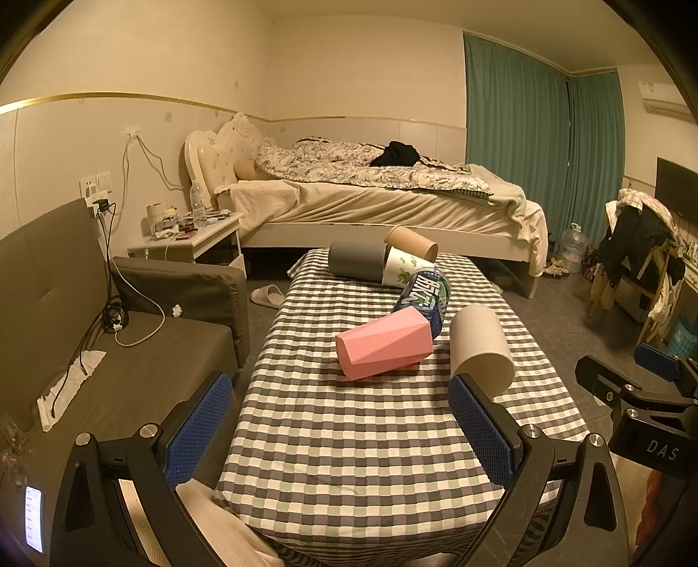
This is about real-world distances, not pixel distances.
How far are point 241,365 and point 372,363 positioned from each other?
0.66 metres

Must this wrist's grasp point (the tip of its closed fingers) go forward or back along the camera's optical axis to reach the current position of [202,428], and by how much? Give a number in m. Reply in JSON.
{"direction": "back", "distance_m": 0.051}

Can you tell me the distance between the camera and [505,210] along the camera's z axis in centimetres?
120.1

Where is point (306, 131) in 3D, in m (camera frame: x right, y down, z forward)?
(-0.330, -1.706, 2.348)

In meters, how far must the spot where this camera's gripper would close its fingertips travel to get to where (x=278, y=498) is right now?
0.14

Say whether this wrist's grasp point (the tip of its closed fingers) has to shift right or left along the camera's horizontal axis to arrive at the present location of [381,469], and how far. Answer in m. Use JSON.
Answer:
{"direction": "right", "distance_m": 0.036}

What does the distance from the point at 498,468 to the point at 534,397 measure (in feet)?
0.85

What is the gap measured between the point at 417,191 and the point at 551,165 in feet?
8.41

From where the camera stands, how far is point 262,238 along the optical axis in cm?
138.0

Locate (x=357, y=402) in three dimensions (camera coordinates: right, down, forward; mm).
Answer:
(18, 104, 256)

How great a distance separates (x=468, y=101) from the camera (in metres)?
2.02

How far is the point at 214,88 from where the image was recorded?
49.02 inches

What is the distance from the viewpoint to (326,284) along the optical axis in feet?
1.54

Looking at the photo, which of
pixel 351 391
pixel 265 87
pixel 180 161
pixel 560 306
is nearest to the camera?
pixel 351 391

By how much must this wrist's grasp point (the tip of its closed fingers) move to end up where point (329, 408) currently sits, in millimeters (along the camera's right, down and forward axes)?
(-9, 73, 119)

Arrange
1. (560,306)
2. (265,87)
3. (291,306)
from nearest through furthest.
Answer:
(291,306), (560,306), (265,87)

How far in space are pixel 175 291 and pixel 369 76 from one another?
2690mm

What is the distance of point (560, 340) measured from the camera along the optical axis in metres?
1.06

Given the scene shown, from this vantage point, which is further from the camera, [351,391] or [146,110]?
[146,110]

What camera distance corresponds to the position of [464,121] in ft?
6.99

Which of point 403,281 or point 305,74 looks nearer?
point 403,281

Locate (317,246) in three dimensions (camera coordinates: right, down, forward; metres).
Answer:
(-0.112, -0.274, 1.384)

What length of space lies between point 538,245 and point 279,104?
8.687 ft

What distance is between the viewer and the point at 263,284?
155.6 centimetres

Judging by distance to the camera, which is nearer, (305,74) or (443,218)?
(443,218)

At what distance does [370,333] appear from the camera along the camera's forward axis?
271 mm

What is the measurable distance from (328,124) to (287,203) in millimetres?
1608
